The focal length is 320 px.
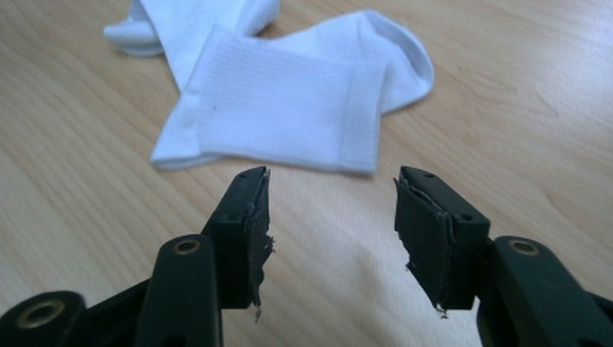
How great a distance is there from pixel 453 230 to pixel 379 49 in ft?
0.502

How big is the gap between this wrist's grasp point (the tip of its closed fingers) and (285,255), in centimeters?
6.0

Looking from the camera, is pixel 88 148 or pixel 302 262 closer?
pixel 302 262

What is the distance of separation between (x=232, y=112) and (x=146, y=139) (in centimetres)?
5.9

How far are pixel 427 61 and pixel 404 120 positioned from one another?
43mm

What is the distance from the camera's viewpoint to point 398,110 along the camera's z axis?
0.189m

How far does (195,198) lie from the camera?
0.175 m

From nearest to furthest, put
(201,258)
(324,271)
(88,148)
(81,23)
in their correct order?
1. (201,258)
2. (324,271)
3. (88,148)
4. (81,23)

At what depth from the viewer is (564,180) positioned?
16.2 centimetres

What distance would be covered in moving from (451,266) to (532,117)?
15.4 centimetres

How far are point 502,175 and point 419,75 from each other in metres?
0.075

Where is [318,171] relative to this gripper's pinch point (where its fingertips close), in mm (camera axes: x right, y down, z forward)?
(-2, -8, 64)

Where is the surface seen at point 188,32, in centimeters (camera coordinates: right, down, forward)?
(-7.5, -9.0, 20.0)

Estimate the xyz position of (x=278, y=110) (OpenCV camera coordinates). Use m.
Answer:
(-0.017, -0.038, 0.191)

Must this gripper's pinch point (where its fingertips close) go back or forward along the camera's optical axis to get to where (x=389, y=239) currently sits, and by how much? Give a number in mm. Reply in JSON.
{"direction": "forward", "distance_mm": 45}

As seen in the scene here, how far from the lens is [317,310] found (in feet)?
0.480

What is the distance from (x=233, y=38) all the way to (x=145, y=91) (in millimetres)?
74

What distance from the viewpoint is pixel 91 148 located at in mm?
196

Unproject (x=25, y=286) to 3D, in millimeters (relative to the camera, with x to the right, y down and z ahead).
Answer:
(-146, 59, 162)

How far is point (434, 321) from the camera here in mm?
140

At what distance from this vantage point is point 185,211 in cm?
17.2

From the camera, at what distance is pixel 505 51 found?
0.201 metres

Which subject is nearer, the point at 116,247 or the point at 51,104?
the point at 116,247

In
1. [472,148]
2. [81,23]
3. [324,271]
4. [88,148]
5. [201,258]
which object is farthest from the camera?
[81,23]

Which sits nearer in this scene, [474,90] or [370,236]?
[370,236]

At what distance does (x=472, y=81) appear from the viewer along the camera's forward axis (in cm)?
19.3

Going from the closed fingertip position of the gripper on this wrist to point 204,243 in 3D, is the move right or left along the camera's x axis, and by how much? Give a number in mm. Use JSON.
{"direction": "left", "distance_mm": 31}
